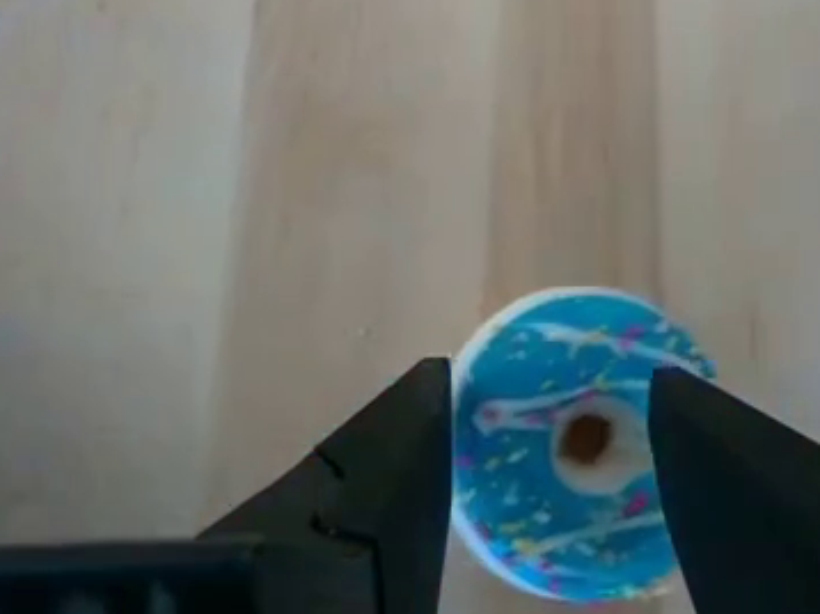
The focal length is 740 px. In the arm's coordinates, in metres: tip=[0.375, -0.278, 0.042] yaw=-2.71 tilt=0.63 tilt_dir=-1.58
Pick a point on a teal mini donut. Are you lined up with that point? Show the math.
Teal mini donut: pixel (573, 447)
Spot straight below the gripper: (562, 394)
Gap right in the image ≈ 0.001 m
Gap up in the image ≈ -0.007 m
Image right, in the arm's axes = (cos(yaw), sin(yaw)) = (cos(-2.71), sin(-2.71)) = (-0.908, -0.418)
Image up, in the arm's axes = (-sin(yaw), cos(yaw)) = (0.418, -0.908)
Move = gap right · image right + gap up · image up = 0.001 · (-0.908, -0.418) + (-0.007) · (0.418, -0.908) = (-0.004, 0.006) m
New position = tip + move = (0.375, -0.278) + (-0.004, 0.006) = (0.371, -0.272) m
Length of the move = √((-0.004)² + 0.006²) = 0.007 m
Lined up (within 0.02 m)? 0.007 < 0.02, so yes
